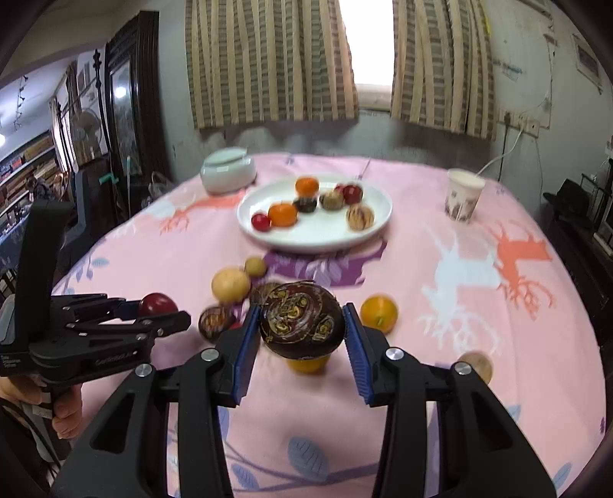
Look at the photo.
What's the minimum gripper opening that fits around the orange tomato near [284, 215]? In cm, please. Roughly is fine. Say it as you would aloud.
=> four centimetres
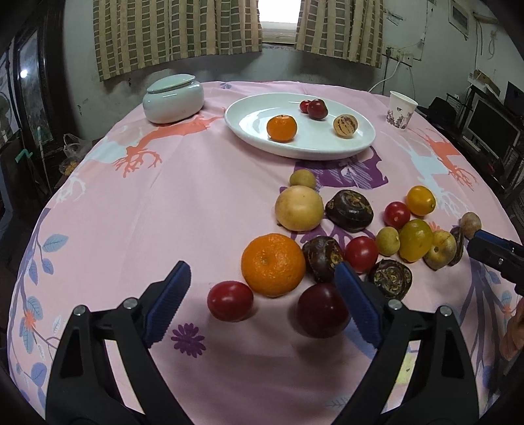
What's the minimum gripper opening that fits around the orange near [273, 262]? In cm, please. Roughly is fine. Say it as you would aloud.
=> four centimetres
